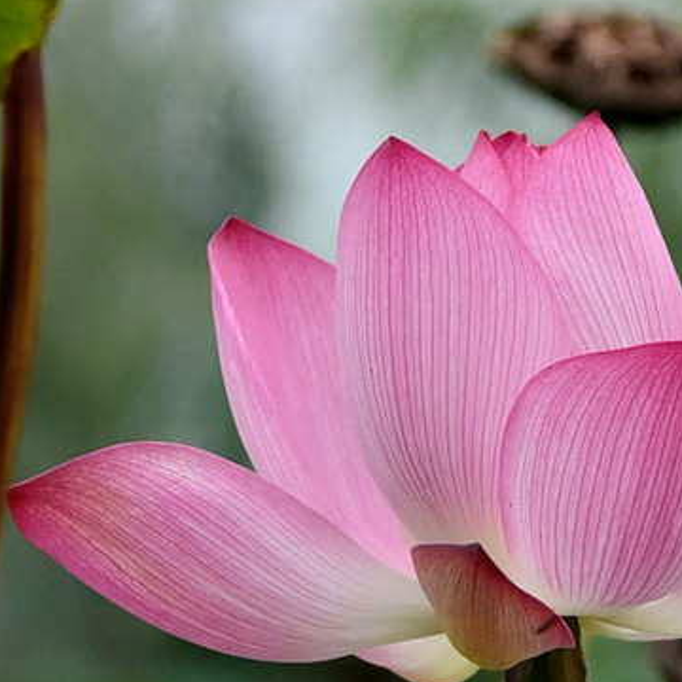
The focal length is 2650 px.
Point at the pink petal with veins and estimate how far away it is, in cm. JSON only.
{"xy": [218, 554], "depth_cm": 59.0}
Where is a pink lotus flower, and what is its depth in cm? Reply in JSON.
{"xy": [493, 436], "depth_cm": 60.8}
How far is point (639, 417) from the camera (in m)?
0.570
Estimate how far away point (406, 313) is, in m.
0.598
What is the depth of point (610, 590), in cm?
59.9
